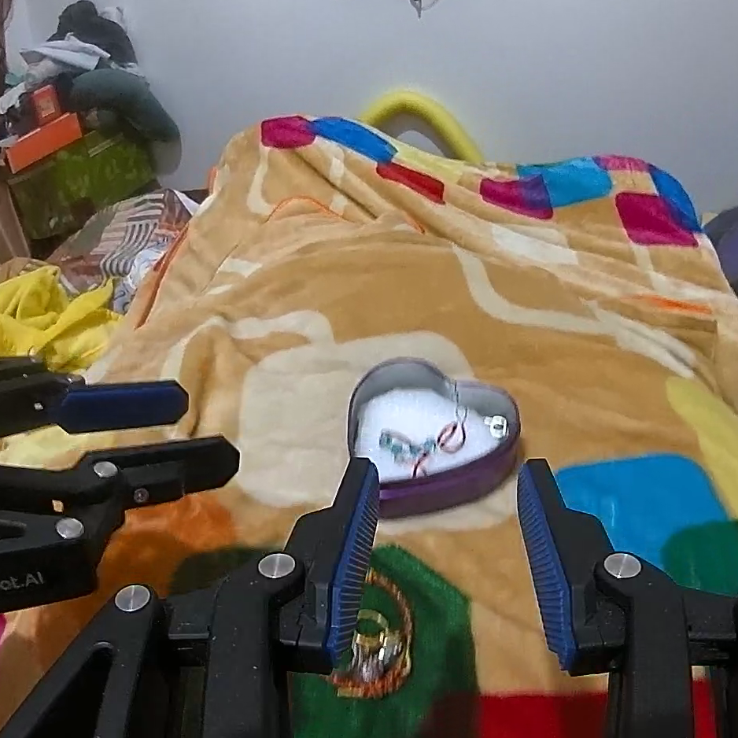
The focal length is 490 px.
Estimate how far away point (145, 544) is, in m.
0.206
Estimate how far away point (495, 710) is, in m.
0.163
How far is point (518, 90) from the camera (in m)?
1.231
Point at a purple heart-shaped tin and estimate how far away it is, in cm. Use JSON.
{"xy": [493, 470], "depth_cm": 25.7}
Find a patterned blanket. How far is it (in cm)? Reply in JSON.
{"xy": [536, 307], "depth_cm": 38.3}
